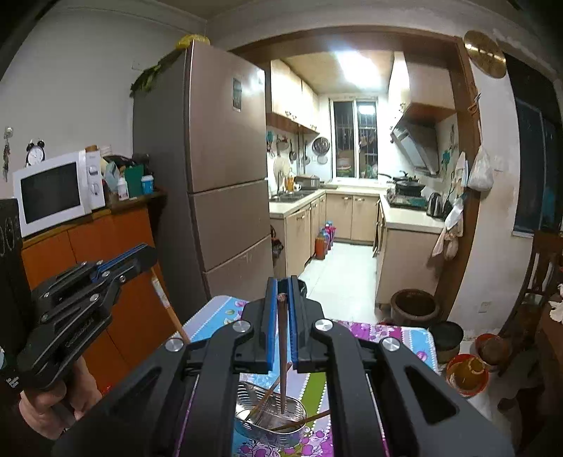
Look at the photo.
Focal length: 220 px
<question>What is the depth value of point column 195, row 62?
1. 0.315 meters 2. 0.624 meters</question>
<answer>2.</answer>
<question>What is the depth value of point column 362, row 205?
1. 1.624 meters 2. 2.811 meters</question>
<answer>2.</answer>
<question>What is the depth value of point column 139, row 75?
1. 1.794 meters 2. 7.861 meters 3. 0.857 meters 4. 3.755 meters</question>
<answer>3.</answer>
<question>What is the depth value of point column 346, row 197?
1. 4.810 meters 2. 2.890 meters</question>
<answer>2.</answer>
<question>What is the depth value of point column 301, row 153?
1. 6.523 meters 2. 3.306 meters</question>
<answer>2.</answer>
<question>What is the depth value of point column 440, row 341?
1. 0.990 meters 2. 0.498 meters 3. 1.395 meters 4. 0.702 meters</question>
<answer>1.</answer>
